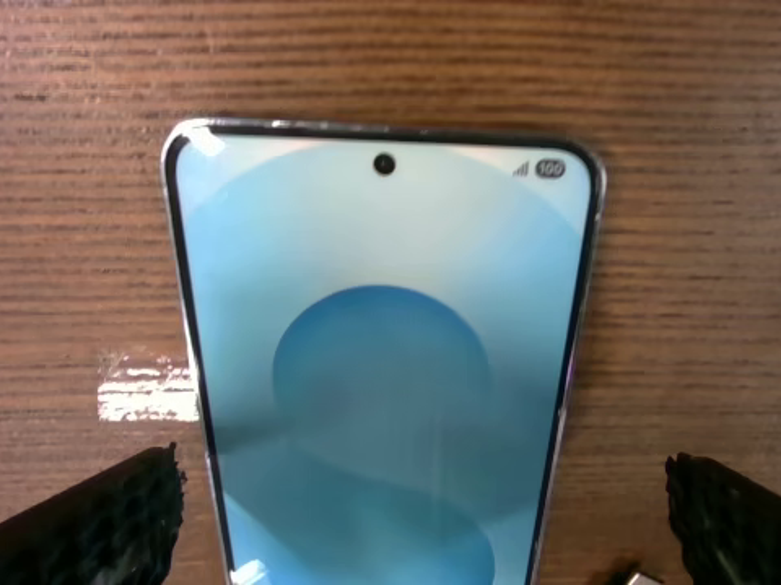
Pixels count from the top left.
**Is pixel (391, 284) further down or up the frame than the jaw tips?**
Pixel (391, 284) is further up in the frame.

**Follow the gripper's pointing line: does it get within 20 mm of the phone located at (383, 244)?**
no

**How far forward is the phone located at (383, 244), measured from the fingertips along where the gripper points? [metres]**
Something like 0.015 m.

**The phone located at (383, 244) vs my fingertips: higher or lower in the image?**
In the image, the phone located at (383, 244) appears higher than the fingertips.

